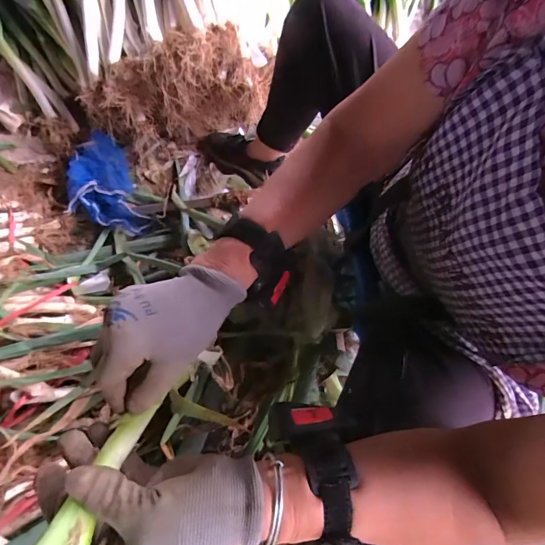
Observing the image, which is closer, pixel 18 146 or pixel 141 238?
pixel 141 238

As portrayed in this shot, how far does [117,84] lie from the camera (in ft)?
2.615

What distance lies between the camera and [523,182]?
0.669 feet

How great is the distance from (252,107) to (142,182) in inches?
13.04

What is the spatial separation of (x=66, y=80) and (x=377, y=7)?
948 millimetres

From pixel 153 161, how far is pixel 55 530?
0.846m

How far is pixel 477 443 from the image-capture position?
0.280m

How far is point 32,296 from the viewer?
68.8 centimetres

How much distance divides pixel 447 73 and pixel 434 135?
0.044 m

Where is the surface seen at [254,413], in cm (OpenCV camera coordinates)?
(-3.4, 25.6, 64.0)

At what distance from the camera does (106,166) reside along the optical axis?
0.831m

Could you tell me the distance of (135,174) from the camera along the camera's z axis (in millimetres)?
896

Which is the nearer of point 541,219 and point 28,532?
point 541,219

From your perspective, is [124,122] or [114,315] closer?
[114,315]

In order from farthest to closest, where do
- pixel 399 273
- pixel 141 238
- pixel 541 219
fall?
pixel 141 238 > pixel 399 273 > pixel 541 219

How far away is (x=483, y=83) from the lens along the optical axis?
22.5 centimetres

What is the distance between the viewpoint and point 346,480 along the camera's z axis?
252mm

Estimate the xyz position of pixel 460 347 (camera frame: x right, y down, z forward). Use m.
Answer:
(0.209, 0.084, 0.393)

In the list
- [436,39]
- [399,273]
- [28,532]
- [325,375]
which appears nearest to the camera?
[436,39]

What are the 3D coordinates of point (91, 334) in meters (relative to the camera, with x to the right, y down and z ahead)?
(-0.331, 0.113, 0.645)

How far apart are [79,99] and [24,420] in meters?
0.694

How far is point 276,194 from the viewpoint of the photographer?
317mm

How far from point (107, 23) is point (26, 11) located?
23.9cm
